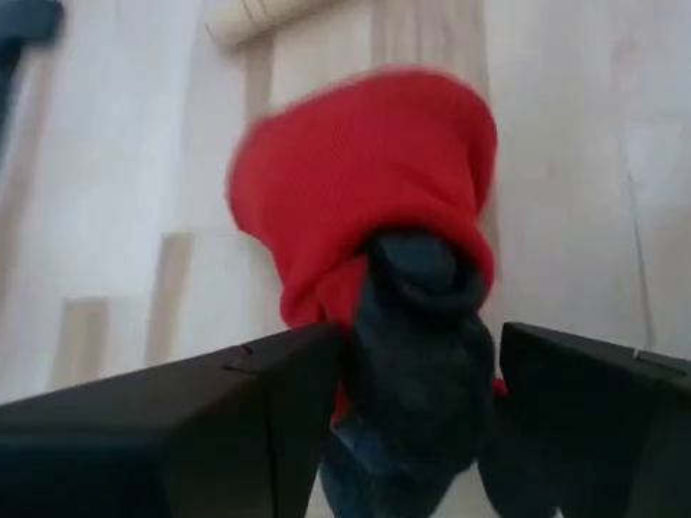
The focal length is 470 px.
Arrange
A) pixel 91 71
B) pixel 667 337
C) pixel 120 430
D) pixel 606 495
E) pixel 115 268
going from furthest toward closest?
pixel 91 71 > pixel 115 268 > pixel 667 337 > pixel 606 495 > pixel 120 430

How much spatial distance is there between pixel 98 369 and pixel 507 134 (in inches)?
7.08

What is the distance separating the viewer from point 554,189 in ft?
0.508

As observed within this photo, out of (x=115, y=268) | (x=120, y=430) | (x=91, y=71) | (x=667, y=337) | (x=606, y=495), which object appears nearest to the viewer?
(x=120, y=430)

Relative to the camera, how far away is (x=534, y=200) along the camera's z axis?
0.512 feet

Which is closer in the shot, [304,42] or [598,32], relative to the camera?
[598,32]

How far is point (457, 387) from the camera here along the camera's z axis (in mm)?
89

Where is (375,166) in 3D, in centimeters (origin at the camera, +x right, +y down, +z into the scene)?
(0.7, -2.2, 11.2)

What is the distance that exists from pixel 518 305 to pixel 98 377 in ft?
0.526

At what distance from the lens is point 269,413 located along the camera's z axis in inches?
2.48

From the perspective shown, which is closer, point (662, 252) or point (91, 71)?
point (662, 252)

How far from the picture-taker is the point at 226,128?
0.670 ft

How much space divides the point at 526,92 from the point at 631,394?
0.135 m

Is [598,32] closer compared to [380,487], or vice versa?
[380,487]

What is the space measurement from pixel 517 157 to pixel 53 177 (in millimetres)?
206

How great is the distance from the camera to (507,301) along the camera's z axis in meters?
0.150

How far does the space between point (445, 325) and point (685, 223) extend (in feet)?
0.332

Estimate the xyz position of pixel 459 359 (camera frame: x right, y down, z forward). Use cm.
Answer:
(2.3, 2.0, 9.1)

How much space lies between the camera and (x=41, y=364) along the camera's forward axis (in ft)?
0.650

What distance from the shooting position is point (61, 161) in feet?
0.747

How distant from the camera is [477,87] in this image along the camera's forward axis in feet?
0.572

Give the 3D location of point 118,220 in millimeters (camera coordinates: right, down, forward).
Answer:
(-96, -16, 207)

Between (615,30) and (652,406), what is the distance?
6.24 inches
